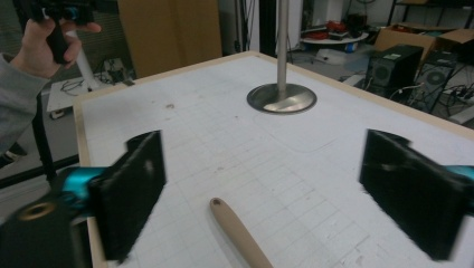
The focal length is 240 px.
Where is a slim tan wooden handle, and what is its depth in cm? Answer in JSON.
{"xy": [233, 226], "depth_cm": 26.2}
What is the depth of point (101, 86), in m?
2.091
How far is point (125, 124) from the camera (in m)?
0.478
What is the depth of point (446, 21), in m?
2.492
